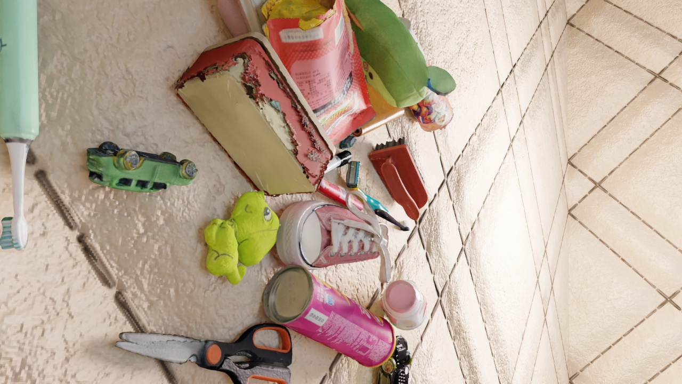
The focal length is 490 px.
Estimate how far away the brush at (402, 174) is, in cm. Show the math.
Edge pixels: (381, 143), (417, 220)
Physical size parallel to the image plane ≈ 13.9 cm
Apparent size = √((417 − 381)² + (220 − 143)²) = 85 px
Depth = focal length × physical size / apparent size = 490 × 13.9 / 85 = 80.1 cm
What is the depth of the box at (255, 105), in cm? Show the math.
Edge pixels: (202, 52), (316, 188)
Physical size parallel to the image plane ≈ 18.3 cm
Apparent size = √((316 − 202)² + (188 − 52)²) = 177 px
Depth = focal length × physical size / apparent size = 490 × 18.3 / 177 = 50.7 cm
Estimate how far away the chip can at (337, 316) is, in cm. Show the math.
Edge pixels: (266, 284), (394, 347)
Physical size parallel to the image plane ≈ 18.1 cm
Apparent size = √((394 − 266)² + (347 − 284)²) = 143 px
Depth = focal length × physical size / apparent size = 490 × 18.1 / 143 = 62.0 cm
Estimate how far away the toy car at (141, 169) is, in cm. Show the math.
Edge pixels: (87, 159), (194, 179)
Physical size parallel to the image plane ≈ 9.3 cm
Apparent size = √((194 − 87)² + (179 − 159)²) = 109 px
Depth = focal length × physical size / apparent size = 490 × 9.3 / 109 = 41.8 cm
